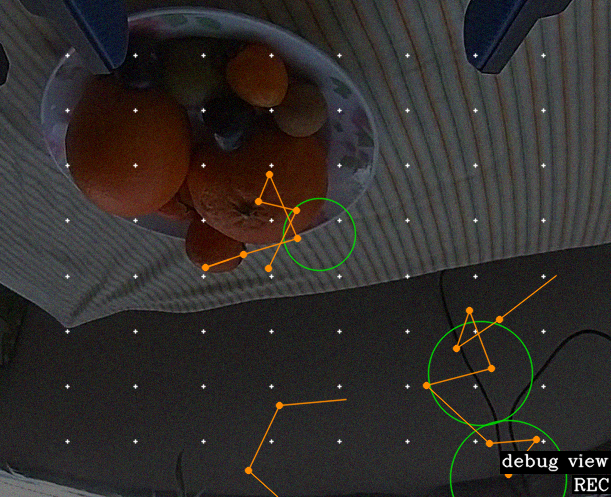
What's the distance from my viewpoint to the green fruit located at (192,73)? 8.3 in.
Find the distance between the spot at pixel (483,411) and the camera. 21.2 in.
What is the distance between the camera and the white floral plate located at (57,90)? 8.8 in.
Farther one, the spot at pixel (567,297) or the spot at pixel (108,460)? The spot at pixel (108,460).
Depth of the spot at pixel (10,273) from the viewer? 17.3 in.
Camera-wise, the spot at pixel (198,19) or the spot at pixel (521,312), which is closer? The spot at pixel (198,19).
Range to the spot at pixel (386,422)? 22.6 in.
